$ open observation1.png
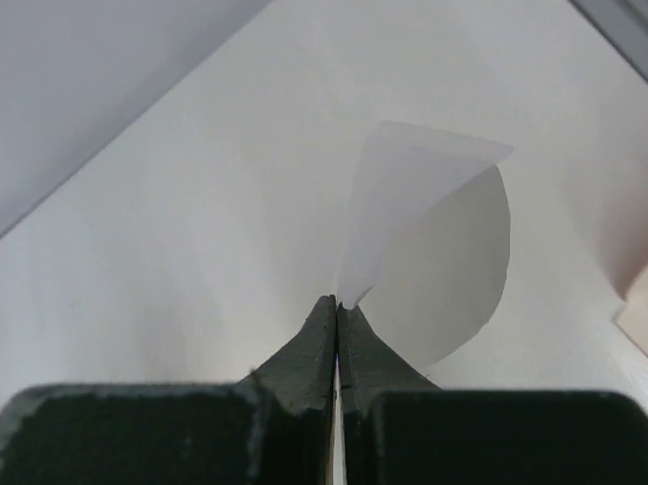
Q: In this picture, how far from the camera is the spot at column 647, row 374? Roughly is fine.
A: 31 centimeters
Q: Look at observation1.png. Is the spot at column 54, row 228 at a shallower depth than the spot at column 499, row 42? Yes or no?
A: no
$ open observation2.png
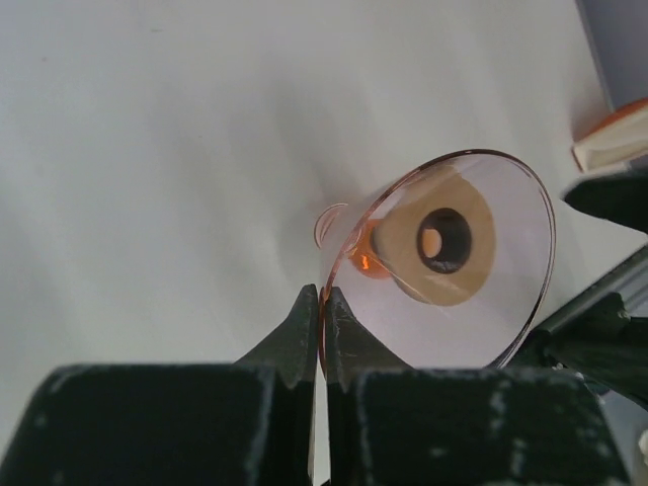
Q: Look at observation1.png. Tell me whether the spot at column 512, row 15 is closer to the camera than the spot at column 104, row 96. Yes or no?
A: yes
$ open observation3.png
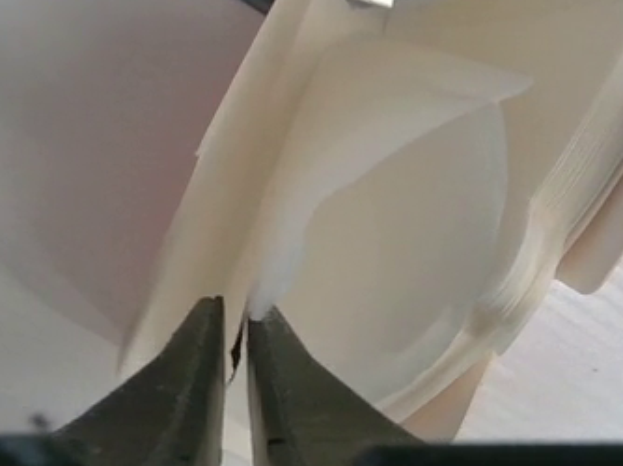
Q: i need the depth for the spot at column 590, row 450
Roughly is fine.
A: 4 centimeters
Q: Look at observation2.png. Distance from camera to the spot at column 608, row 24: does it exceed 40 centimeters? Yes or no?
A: yes
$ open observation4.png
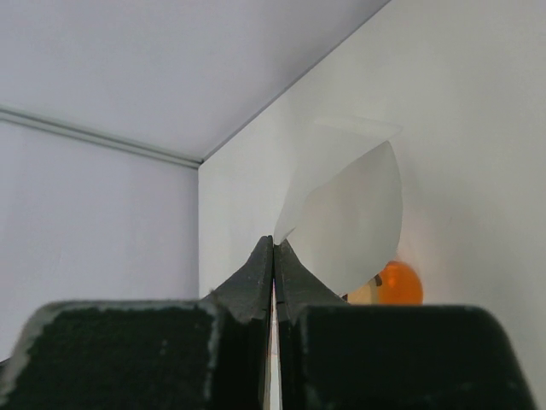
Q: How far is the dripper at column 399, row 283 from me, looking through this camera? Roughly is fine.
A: 43 centimeters
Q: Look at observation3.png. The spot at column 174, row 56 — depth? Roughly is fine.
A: 21 centimeters
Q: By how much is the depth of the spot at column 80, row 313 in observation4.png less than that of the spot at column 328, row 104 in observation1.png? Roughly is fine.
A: 44 centimeters
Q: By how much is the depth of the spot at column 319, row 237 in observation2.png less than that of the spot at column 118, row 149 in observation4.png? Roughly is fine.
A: 47 centimeters
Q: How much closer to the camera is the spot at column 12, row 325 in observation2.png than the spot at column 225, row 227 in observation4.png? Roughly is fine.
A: 51 centimeters
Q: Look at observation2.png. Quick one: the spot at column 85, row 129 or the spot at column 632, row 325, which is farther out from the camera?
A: the spot at column 632, row 325
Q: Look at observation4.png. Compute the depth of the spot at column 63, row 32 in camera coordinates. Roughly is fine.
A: 59 centimeters
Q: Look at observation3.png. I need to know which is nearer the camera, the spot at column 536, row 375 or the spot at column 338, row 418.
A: the spot at column 338, row 418
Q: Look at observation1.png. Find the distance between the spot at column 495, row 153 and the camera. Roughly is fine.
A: 39 centimeters
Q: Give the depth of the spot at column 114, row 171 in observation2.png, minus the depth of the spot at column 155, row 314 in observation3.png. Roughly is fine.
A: 16 centimeters
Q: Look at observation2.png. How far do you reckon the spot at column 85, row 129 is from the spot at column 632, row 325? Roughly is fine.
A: 74 centimeters
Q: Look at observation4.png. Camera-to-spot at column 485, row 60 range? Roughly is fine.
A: 41 centimeters
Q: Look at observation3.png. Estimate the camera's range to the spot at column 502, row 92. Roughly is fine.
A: 13 centimeters
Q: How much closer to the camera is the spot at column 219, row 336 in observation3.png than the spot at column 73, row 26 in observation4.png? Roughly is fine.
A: 46 centimeters
